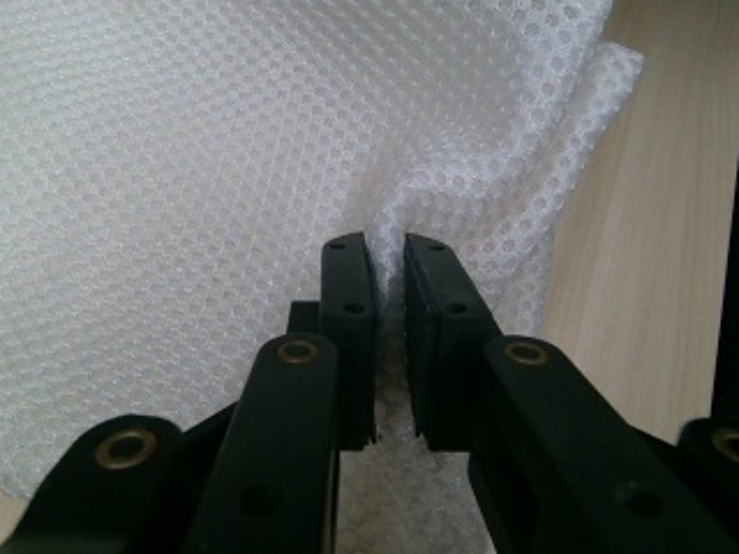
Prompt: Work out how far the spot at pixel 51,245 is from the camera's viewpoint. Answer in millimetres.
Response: 134 mm, roughly.

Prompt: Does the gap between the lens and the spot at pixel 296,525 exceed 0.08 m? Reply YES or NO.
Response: NO

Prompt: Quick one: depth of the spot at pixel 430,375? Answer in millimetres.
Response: About 82 mm.

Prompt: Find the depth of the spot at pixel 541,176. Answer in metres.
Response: The spot at pixel 541,176 sits about 0.11 m away.

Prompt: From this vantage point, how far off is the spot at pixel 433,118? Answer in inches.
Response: Its depth is about 5 in.

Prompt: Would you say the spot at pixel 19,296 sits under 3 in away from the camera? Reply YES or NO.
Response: NO

